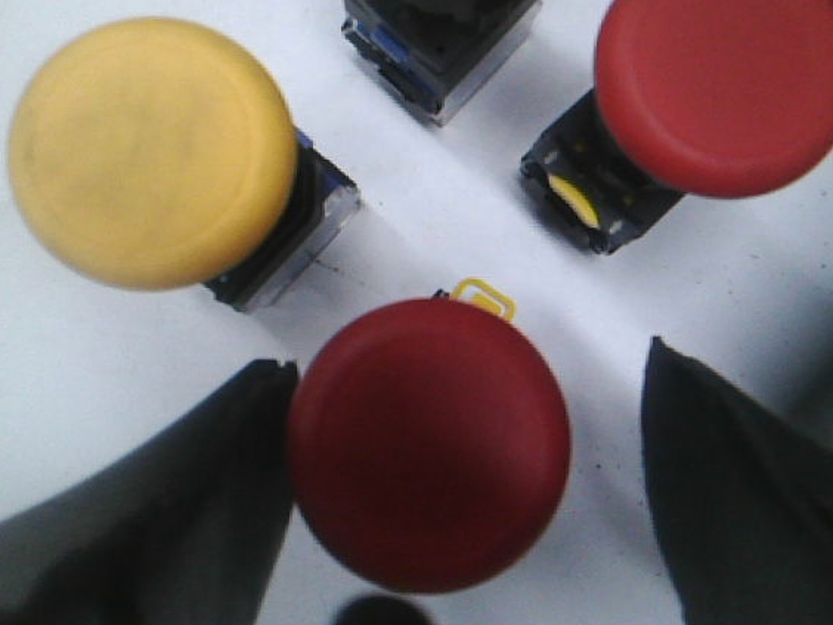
Quick check: fingertips to the red button located at <727, 70>, along the approach axis, how far in cm? Just the number.
1.0
